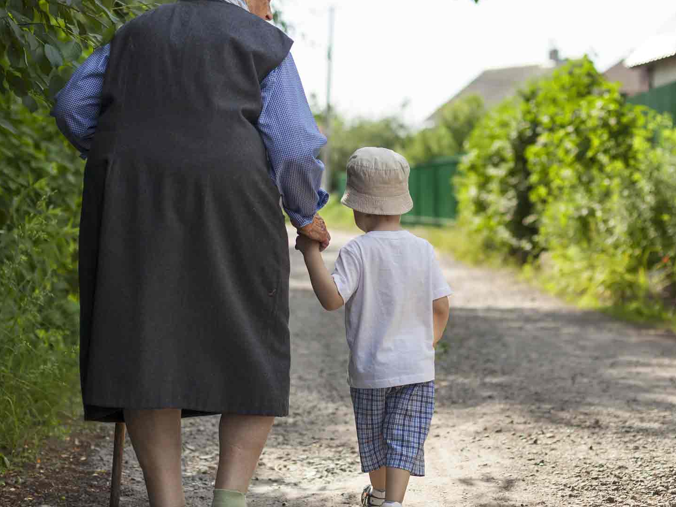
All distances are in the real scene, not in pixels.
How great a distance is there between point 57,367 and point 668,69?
31.7ft

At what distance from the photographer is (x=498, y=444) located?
4932 mm

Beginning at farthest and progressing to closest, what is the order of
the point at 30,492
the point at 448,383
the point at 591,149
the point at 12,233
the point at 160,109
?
the point at 591,149 > the point at 448,383 > the point at 12,233 > the point at 30,492 > the point at 160,109

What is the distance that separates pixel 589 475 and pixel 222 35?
2.39m

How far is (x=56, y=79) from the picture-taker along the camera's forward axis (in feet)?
10.9

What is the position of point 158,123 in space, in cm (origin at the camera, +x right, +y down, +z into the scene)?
(-51, -37, 292)

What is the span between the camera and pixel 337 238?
24.2m

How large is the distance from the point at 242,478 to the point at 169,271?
2.30ft

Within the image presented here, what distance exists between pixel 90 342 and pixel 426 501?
162 cm

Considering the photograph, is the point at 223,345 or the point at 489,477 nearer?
the point at 223,345

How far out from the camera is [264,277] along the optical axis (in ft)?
9.94

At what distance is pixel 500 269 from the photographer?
598 inches

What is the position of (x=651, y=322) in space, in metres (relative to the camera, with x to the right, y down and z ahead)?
(2.73, 0.60, 9.10)

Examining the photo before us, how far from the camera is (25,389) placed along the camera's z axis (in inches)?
175

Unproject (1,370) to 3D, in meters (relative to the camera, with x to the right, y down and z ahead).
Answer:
(-1.38, 0.48, 4.20)

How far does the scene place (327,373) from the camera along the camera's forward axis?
7.13 metres

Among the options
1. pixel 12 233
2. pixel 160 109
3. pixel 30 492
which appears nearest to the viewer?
pixel 160 109

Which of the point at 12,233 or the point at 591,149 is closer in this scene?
the point at 12,233

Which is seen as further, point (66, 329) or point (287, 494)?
point (66, 329)

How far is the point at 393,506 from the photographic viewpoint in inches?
135

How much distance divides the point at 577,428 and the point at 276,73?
9.39 feet

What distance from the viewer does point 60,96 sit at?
314 centimetres

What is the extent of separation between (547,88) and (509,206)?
224 cm
